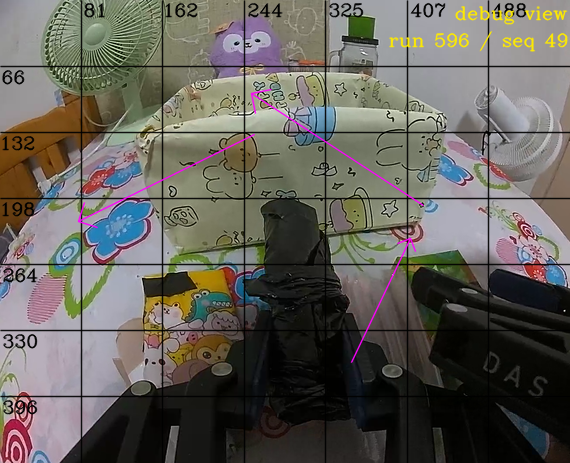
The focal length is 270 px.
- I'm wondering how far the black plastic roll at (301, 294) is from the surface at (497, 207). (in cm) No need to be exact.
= 26
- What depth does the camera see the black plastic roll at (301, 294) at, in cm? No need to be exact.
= 10
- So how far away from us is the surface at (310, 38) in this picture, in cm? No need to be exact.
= 49
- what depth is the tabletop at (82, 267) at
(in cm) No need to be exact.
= 19
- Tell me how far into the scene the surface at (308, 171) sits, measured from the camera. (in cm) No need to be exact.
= 15
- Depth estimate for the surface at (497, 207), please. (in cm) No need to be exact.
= 23
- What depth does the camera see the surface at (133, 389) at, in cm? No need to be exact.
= 6
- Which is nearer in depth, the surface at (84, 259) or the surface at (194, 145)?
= surface at (194, 145)
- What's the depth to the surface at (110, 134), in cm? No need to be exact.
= 40
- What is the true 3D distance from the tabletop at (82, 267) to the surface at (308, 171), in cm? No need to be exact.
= 21
